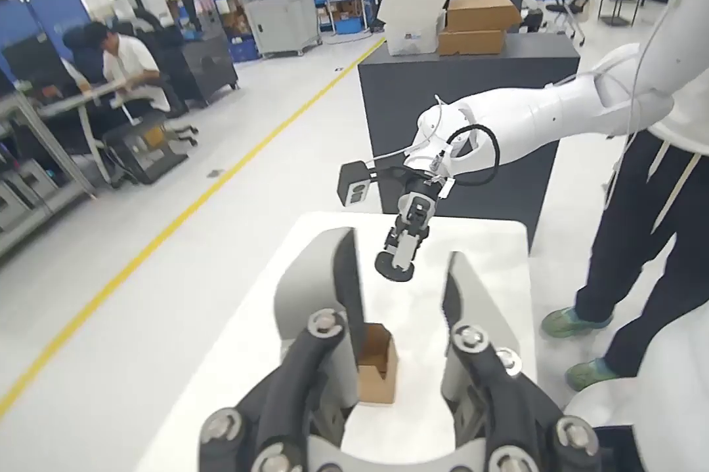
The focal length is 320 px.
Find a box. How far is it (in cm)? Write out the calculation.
Position in the image: (468, 13)
Edges: (447, 13), (519, 11)
Size in the image = sqrt((519 - 447)^2 + (13 - 11)^2) = 72 px
True size ≈ 22.9 cm
Distance = focal length * true size / size in the image = 320 * 22.9 / 72 = 101.8 cm
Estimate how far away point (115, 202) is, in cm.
243.9
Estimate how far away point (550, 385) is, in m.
1.133
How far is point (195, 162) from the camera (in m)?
2.785
